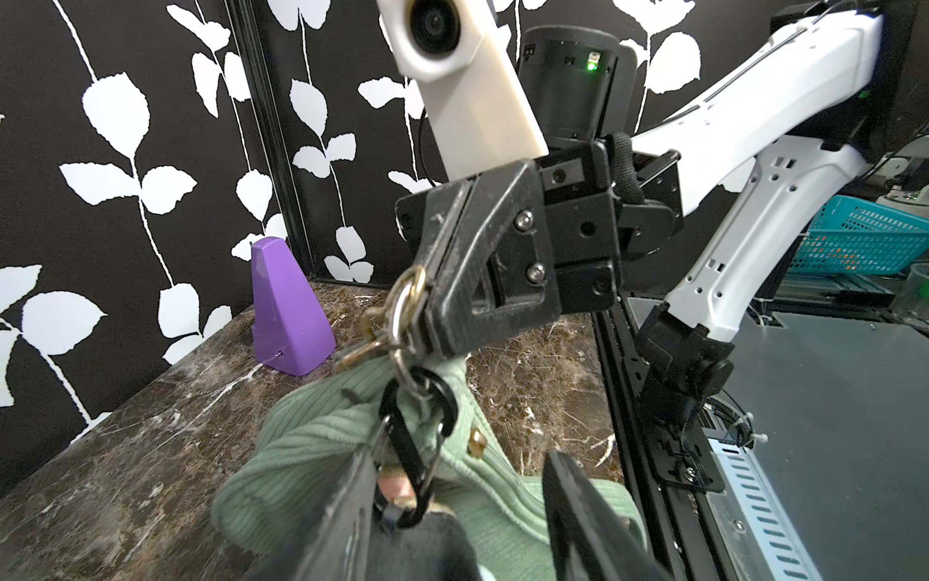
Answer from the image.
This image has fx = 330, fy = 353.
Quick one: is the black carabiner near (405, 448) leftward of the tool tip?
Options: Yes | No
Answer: Yes
